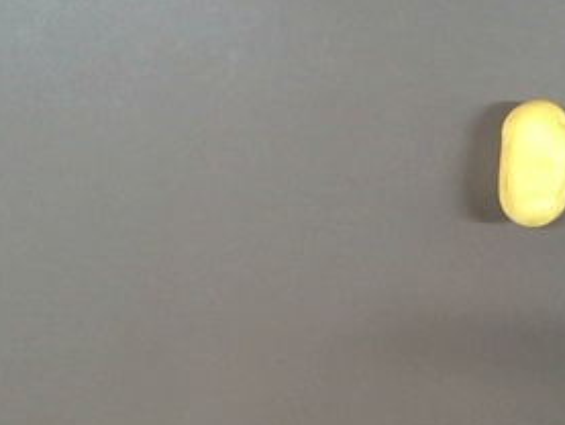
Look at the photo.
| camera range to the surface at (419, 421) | 0.64 m. |
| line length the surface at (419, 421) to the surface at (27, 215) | 0.36 m. |
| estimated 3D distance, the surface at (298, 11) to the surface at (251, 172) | 0.13 m. |
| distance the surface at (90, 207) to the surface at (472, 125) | 0.31 m. |
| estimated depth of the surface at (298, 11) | 0.61 m. |
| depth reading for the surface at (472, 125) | 0.61 m. |
